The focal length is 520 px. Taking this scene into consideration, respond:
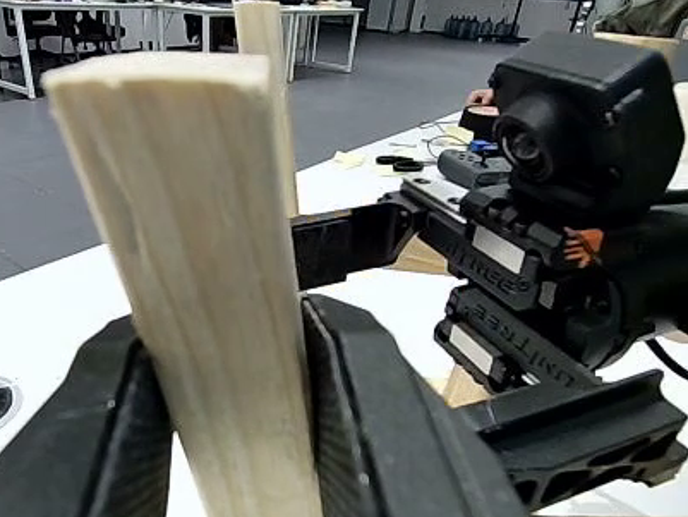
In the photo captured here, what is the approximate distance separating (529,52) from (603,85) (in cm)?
3.2

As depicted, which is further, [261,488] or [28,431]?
[261,488]

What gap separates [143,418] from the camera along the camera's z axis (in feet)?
0.22

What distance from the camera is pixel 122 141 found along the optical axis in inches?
2.37

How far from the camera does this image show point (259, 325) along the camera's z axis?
71 millimetres

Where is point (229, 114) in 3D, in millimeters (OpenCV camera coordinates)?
(-14, -17, 61)

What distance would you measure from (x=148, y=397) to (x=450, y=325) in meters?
0.15

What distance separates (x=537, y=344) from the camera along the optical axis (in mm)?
176

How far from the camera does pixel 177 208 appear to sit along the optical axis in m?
0.06

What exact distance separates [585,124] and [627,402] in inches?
3.22

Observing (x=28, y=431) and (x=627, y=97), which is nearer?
(x=28, y=431)

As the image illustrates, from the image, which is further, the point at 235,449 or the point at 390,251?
the point at 390,251

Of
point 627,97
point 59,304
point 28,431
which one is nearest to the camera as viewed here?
point 28,431

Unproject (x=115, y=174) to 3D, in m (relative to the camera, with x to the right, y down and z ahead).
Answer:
(-0.028, -0.010, 0.061)

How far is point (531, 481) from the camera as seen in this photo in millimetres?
125

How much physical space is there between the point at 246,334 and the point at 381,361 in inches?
0.76

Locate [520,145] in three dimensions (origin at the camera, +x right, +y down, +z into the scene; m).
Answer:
(0.056, -0.036, 0.180)

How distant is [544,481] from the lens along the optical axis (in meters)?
0.13

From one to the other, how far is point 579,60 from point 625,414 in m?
0.10

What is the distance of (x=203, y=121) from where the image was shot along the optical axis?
61 mm

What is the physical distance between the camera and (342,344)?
7.5 cm

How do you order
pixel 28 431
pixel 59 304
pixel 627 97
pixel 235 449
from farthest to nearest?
1. pixel 59 304
2. pixel 627 97
3. pixel 235 449
4. pixel 28 431
